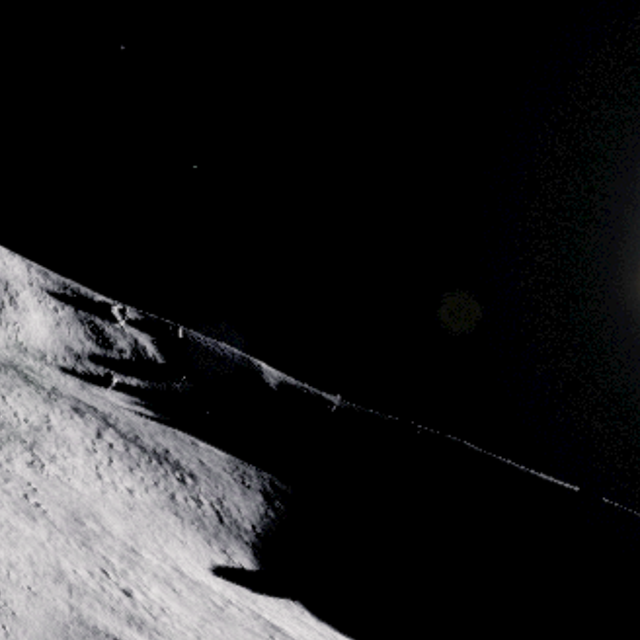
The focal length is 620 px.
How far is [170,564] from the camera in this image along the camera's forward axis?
4166cm

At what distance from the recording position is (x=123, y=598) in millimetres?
28805

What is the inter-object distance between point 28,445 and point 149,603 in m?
25.1

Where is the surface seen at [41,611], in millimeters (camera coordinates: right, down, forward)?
(-9950, 10593, 23003)

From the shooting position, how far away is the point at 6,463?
141 feet

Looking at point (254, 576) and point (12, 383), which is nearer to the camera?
point (254, 576)

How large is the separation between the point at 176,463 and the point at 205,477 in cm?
365

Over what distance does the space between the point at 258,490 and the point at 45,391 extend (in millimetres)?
26623

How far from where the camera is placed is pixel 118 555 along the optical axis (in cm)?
3613

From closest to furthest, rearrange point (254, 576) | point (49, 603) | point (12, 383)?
1. point (49, 603)
2. point (254, 576)
3. point (12, 383)

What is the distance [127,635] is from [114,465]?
1405 inches

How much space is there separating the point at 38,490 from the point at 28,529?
9203 mm

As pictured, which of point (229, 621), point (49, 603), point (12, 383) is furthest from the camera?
point (12, 383)

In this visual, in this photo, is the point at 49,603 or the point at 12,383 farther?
the point at 12,383

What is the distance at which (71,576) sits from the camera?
92.8 feet

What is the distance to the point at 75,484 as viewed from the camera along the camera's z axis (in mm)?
47630

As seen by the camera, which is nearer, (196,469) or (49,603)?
(49,603)

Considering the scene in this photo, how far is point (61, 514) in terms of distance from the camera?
126 feet

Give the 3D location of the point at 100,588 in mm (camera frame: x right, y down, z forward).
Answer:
(-9799, 12180, 28605)

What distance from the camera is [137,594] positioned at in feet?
99.6

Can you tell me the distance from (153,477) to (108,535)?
22273mm

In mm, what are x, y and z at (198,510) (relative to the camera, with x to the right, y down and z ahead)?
(-11567, 18529, 60767)

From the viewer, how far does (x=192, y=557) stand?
48.5m
